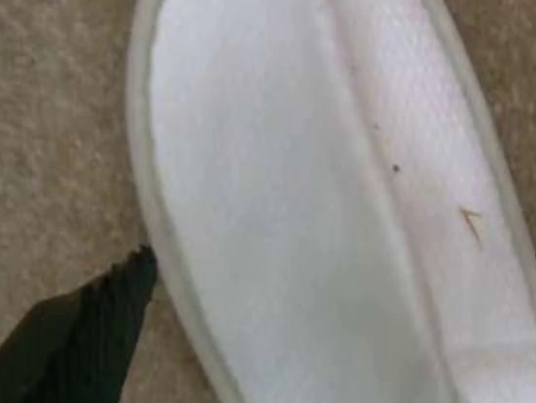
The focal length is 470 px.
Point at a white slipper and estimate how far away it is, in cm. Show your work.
Location: (328, 199)
Edges: (186, 329), (519, 206)
Apparent span = √((519 − 186)² + (329 − 206)²) = 355 px
Actual span ≈ 12.1 cm
Depth = focal length × actual span ÷ apparent span = 470 × 12.1 ÷ 355 = 16.0 cm
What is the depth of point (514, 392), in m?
0.159
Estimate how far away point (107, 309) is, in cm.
10.0
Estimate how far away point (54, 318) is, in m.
0.090
